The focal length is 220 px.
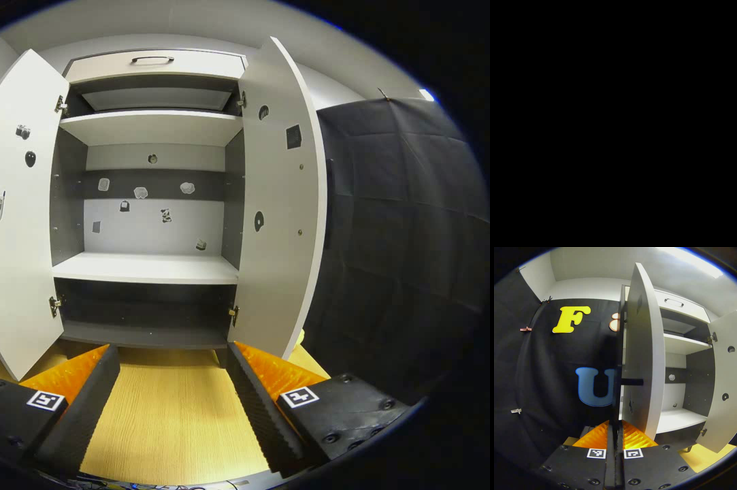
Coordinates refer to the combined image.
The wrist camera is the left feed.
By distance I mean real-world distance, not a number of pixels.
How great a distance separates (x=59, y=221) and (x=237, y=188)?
0.494 m

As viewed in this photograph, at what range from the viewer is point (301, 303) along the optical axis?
279 mm

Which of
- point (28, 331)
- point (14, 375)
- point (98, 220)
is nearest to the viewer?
point (14, 375)

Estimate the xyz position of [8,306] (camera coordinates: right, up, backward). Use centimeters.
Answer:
(-38.3, -12.3, -18.7)

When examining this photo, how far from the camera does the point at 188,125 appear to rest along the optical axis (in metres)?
0.502

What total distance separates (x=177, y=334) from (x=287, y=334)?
0.355 m

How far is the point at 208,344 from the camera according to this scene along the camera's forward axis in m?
0.511

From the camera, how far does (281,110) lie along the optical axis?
299 millimetres

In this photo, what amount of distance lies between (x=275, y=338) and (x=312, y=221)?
20.8cm

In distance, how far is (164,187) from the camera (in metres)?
0.660

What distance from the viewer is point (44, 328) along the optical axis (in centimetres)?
29.7

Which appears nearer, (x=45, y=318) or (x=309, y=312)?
(x=45, y=318)

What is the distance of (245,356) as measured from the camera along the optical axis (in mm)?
125

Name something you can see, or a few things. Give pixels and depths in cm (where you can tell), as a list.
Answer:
- back wall [155, 192]: 65.3 cm
- floor [168, 422]
- shelves [149, 267]: 51.1 cm
- cabinet [152, 123]: 46.0 cm

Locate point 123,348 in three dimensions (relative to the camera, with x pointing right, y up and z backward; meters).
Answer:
(-0.352, -0.378, -0.531)

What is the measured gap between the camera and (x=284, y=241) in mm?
333

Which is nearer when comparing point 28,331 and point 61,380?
point 61,380

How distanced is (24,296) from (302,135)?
56.8 centimetres
